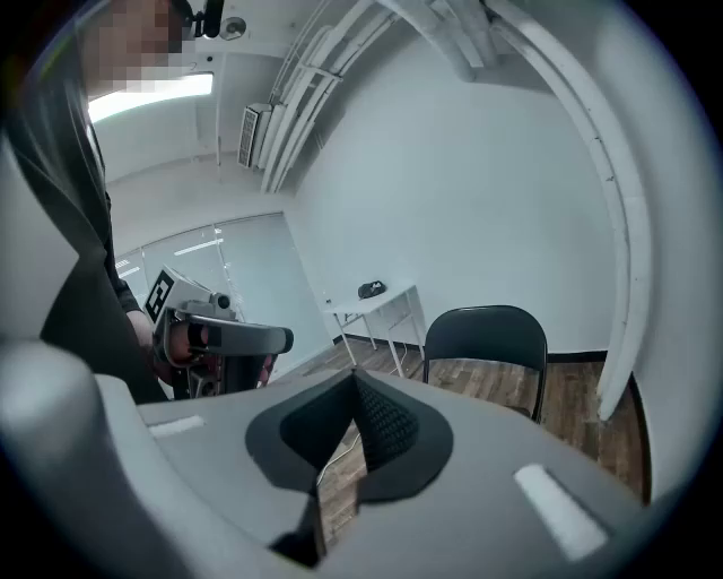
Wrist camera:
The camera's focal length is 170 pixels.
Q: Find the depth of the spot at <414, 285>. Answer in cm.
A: 155.9 centimeters.
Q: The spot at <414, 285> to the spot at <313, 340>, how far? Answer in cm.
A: 193.7 centimeters.
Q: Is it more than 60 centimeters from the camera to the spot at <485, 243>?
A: Yes.
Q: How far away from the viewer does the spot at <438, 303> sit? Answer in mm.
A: 1425 millimeters.
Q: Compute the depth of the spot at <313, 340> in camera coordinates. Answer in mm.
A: 2707 millimeters.
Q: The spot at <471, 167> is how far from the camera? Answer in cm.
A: 87.5 centimeters.
